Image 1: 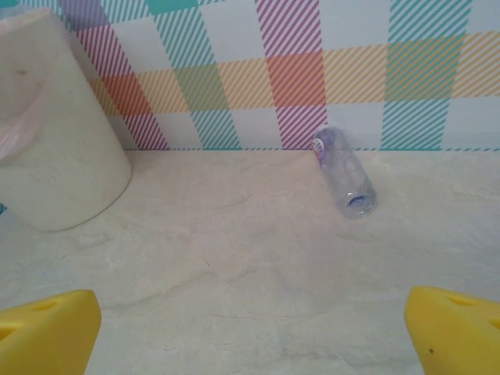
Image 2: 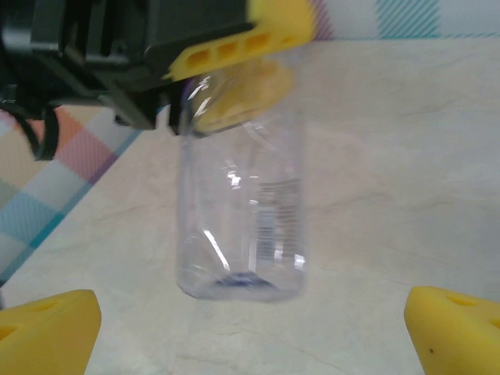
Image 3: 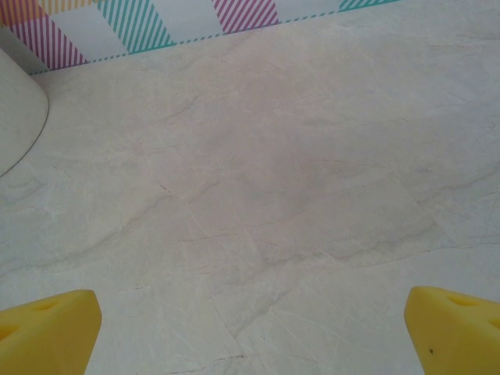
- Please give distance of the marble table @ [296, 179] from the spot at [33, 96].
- 43 centimeters
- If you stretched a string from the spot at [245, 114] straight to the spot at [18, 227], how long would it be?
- 33 centimeters
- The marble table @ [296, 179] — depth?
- 32 centimeters
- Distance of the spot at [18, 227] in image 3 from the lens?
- 40 centimeters
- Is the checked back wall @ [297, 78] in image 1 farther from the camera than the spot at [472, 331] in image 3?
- Yes
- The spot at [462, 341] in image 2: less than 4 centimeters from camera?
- No
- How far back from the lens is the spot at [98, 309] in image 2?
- 9 centimeters
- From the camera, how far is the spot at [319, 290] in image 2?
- 30 centimeters
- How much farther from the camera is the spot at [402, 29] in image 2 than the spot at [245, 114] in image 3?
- 9 centimeters
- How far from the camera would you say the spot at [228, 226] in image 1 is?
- 46 centimeters
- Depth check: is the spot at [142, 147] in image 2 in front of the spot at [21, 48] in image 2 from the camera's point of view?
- No
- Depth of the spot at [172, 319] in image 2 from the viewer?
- 36 centimeters
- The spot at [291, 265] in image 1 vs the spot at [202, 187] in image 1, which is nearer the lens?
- The spot at [291, 265] in image 1
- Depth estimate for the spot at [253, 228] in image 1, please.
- 45 centimeters
